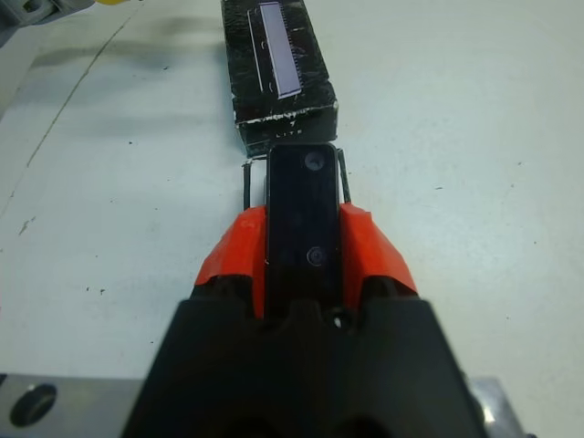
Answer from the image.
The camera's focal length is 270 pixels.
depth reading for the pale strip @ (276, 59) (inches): 6.4
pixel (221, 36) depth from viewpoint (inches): 8.5
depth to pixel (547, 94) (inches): 6.8
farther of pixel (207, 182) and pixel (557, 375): pixel (207, 182)
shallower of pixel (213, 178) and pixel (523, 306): pixel (523, 306)
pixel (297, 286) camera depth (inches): 4.1
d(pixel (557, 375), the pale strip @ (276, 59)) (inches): 8.3
